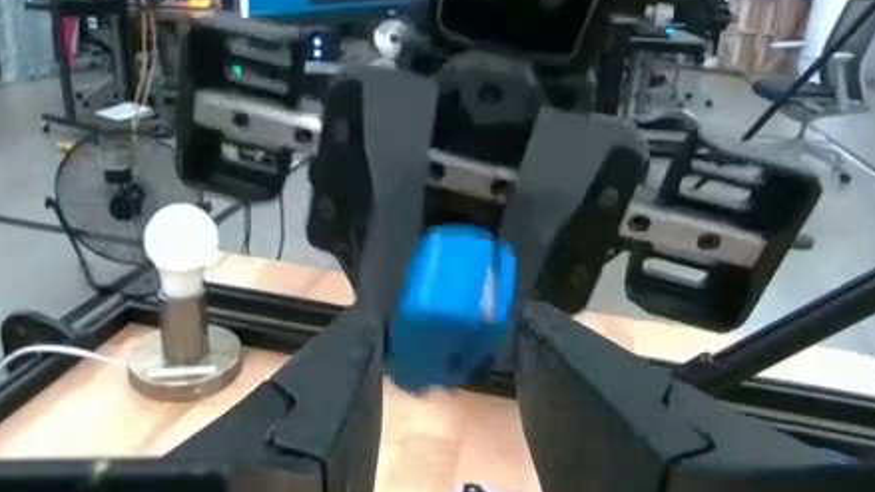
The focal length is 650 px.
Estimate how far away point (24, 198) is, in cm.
325.5
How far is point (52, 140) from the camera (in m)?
4.228
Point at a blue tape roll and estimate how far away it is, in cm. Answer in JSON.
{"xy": [455, 303], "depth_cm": 11.0}
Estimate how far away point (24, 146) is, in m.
4.057
